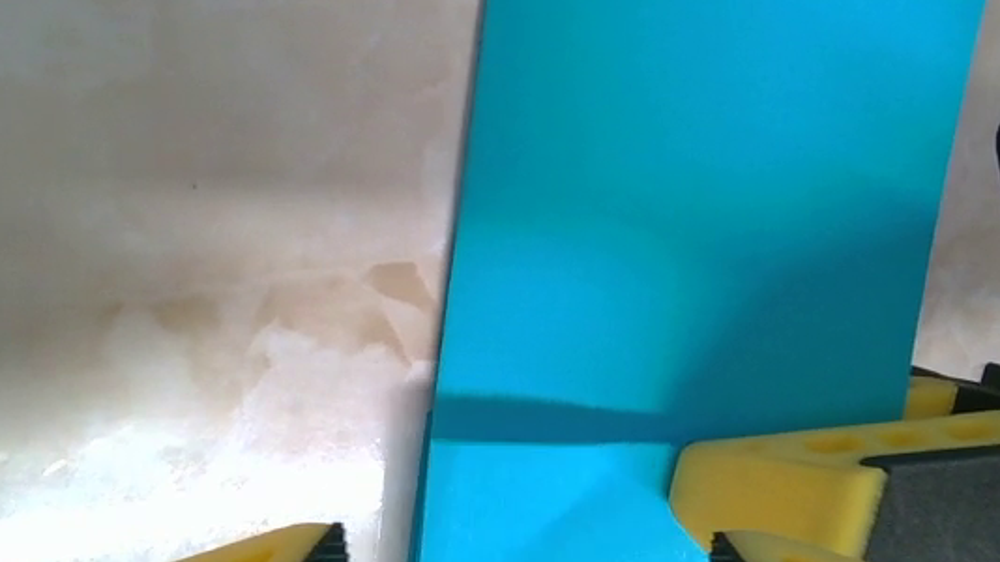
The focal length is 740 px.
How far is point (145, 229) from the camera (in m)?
0.113
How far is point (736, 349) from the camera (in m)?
0.151
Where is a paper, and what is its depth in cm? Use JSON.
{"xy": [716, 92], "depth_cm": 14.3}
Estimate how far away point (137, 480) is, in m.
0.121
